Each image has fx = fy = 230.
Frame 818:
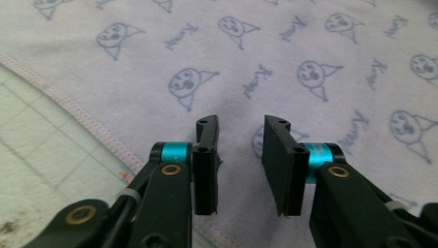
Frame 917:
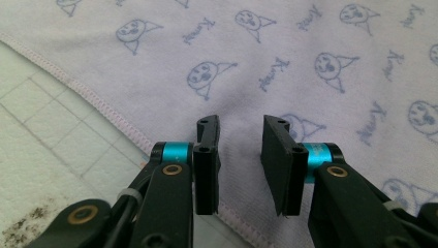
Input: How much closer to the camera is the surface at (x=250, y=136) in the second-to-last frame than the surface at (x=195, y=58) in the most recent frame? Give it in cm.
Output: 2 cm.
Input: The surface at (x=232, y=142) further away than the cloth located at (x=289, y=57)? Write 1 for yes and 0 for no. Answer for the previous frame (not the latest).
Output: 0
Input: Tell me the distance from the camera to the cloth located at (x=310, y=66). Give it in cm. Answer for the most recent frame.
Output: ~14 cm.
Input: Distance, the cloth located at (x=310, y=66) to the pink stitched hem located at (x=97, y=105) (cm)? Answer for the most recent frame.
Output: ~13 cm.
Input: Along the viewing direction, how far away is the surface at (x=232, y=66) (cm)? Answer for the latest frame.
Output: ~14 cm.
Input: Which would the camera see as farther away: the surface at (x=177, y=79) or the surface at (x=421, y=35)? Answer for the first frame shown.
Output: The surface at (x=421, y=35).
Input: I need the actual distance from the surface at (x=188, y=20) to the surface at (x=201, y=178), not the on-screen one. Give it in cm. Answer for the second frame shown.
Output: ~12 cm.
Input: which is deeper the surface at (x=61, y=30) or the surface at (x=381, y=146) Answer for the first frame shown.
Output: The surface at (x=61, y=30).
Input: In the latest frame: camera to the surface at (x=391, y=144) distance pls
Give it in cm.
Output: ~11 cm.
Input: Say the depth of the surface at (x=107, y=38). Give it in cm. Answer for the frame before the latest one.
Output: ~14 cm.
